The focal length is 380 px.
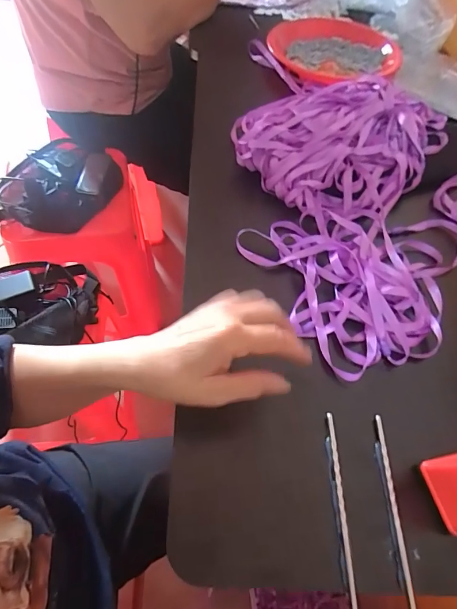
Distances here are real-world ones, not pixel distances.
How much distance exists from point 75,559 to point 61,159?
81.4cm

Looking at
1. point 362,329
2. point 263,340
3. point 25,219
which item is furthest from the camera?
point 25,219

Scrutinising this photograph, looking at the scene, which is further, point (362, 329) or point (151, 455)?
point (151, 455)

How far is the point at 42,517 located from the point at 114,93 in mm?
927

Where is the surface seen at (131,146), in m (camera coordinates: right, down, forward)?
(-0.271, -0.431, 1.040)

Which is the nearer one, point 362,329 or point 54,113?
point 362,329

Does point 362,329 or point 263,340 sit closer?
point 263,340

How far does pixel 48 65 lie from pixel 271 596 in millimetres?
1382

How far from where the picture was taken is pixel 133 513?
0.461m

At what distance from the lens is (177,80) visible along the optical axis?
966 mm

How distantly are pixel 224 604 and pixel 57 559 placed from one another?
1.074 meters

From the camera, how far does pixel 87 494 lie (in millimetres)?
462

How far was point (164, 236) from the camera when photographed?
1460 millimetres

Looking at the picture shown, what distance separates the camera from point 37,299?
670 mm

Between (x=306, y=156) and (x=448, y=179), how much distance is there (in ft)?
0.764

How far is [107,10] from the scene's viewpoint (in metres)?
0.765

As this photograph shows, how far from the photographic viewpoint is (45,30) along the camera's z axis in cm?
82.3

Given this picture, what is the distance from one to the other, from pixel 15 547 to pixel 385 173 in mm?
586

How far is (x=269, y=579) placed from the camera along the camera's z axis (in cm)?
29.2

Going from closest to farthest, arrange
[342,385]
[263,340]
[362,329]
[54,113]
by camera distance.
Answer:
[263,340]
[342,385]
[362,329]
[54,113]

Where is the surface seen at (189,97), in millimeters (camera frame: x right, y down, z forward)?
(-101, -505, 946)

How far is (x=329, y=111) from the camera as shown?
557mm

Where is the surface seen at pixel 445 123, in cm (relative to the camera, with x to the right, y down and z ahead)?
(32.4, -27.1, 61.9)
